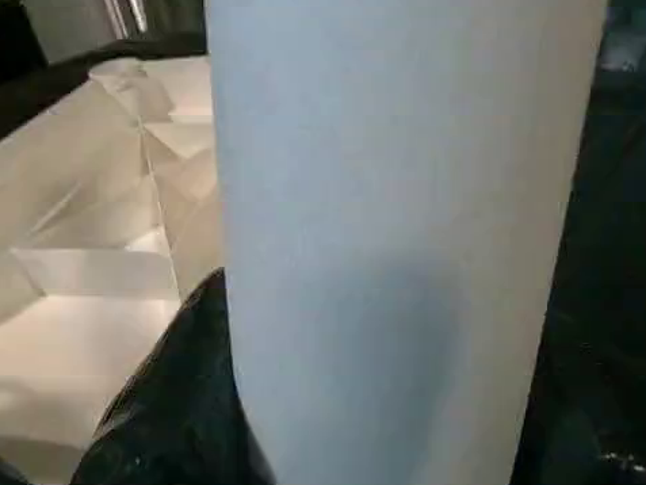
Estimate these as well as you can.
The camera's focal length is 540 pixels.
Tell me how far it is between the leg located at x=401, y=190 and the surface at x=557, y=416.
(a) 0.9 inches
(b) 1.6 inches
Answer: b
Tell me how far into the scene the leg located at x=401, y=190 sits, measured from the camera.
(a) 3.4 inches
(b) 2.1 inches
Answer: b
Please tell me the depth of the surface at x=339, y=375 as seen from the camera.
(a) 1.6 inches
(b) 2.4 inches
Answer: b
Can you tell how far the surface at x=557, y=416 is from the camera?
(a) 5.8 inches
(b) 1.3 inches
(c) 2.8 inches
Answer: c
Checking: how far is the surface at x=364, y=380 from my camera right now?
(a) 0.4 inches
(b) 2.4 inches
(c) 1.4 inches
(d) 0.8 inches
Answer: b
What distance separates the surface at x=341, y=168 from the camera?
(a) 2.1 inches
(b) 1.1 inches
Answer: a
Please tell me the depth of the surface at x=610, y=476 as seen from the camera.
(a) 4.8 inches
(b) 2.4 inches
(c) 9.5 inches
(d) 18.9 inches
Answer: b
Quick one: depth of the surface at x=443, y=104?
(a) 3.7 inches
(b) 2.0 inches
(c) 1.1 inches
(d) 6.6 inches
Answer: b
